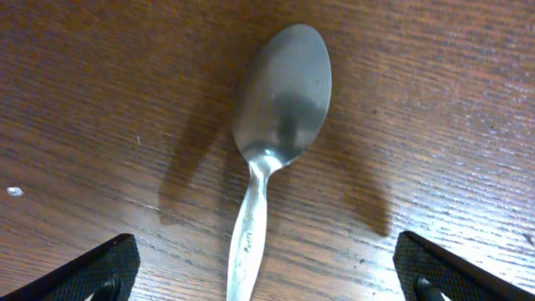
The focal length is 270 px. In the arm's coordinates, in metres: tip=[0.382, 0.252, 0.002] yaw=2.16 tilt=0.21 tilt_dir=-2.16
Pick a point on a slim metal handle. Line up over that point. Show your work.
Slim metal handle: at (247, 242)
Going straight down, the gripper lands at: (267, 240)
Offset right in the image ≈ -0.008 m
Offset up in the image ≈ -0.001 m
Image right, in the arm's axes = (cos(yaw), sin(yaw)) = (cos(2.16), sin(2.16)) = (-0.556, 0.831)
Image up, in the arm's axes = (-sin(yaw), cos(yaw)) = (-0.831, -0.556)
Move = offset right · image right + offset up · image up = -0.008 · (-0.556, 0.831) + (-0.001) · (-0.831, -0.556) = (0.005, -0.006) m
New position = tip + move = (0.382, 0.252) + (0.005, -0.006) = (0.387, 0.246) m
Distance to move = √(0.005² + (-0.006)²) = 0.008 m
Already lined up (within 0.02 m)? 0.008 < 0.02, so yes
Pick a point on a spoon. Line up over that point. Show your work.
Spoon: at (285, 91)
Going straight down, the gripper lands at: (267, 240)
Offset right in the image ≈ 0.005 m
Offset up in the image ≈ 0.053 m
Image right, in the arm's axes = (cos(yaw), sin(yaw)) = (cos(2.16), sin(2.16)) = (-0.556, 0.831)
Image up, in the arm's axes = (-sin(yaw), cos(yaw)) = (-0.831, -0.556)
Move = offset right · image right + offset up · image up = 0.005 · (-0.556, 0.831) + 0.053 · (-0.831, -0.556) = (-0.047, -0.025) m
New position = tip + move = (0.382, 0.252) + (-0.047, -0.025) = (0.335, 0.227) m
Distance to move = √((-0.047)² + (-0.025)²) = 0.053 m
Already lined up (within 0.02 m)? 0.053 ≥ 0.02, so no
